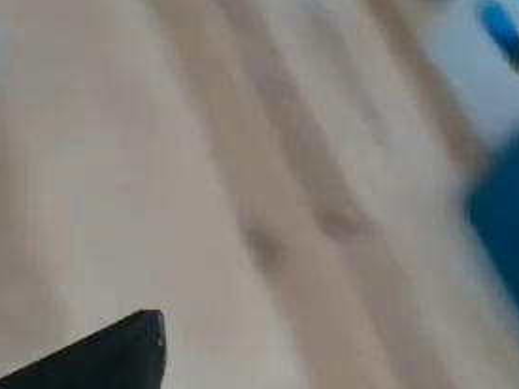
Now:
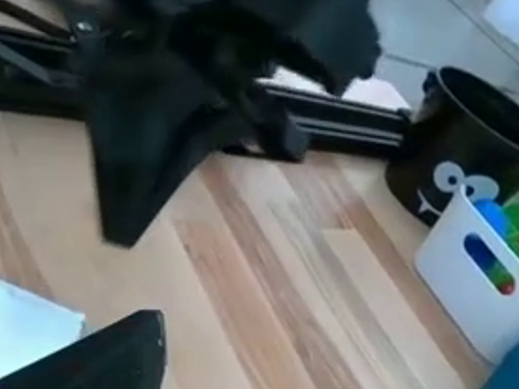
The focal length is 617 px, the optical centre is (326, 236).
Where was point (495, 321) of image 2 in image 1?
[507, 109]
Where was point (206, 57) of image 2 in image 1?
out of view
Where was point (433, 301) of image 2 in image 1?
[438, 83]
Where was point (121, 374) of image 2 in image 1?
on the gripper
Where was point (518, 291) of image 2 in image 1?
out of view
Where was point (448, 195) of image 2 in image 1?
out of view
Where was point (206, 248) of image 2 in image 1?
out of view
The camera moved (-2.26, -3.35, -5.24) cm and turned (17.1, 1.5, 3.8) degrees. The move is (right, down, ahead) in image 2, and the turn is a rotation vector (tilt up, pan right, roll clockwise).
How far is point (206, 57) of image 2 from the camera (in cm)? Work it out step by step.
In image 1: out of view, so can't triangulate
Depth by eye ~ 25.4 cm
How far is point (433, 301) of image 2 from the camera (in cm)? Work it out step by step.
In image 1: (438, 83)
Lens distortion: small
Corrected for the turn = (438, 83) rotated by (-17.1, -1.5, -3.8) degrees = (414, 264)
Parallax in y = 264 - 301 = -37 px
Pixels from centre = 264 - 236 = 28 px
Depth = (focal length * move down - pixels from centre * move ahead) / parallax = (617 * (-3.35) - 28 * (-5.24)) / (-37) = (-2066.95 - (-146.72)) / (-37) = -1920.23 / (-37) = 51.9 cm
